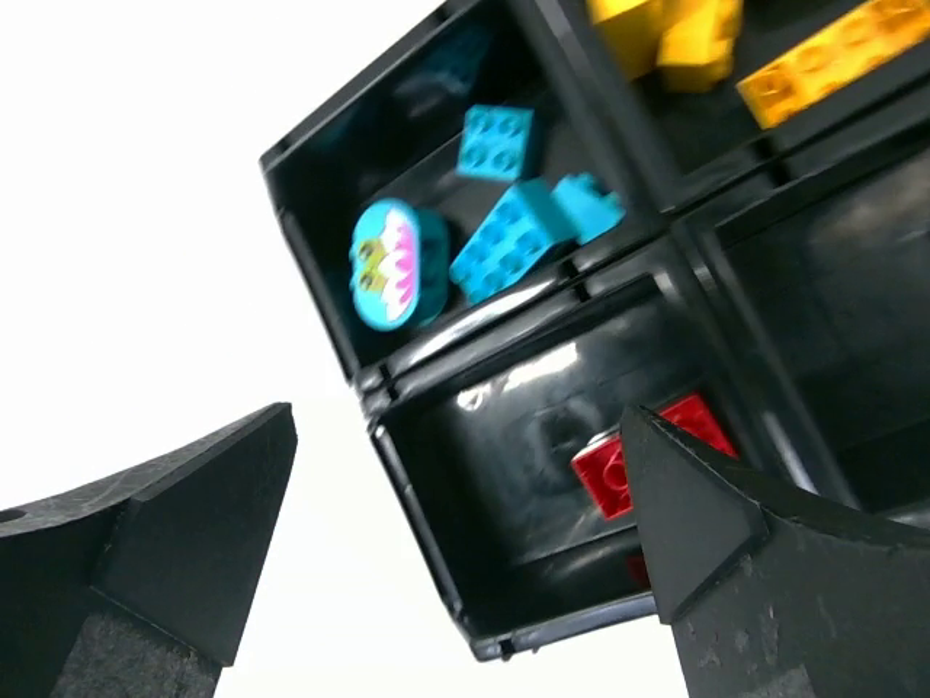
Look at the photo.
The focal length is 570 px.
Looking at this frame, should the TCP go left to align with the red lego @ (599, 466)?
No.
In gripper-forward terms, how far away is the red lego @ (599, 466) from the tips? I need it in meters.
Approx. 0.045 m.
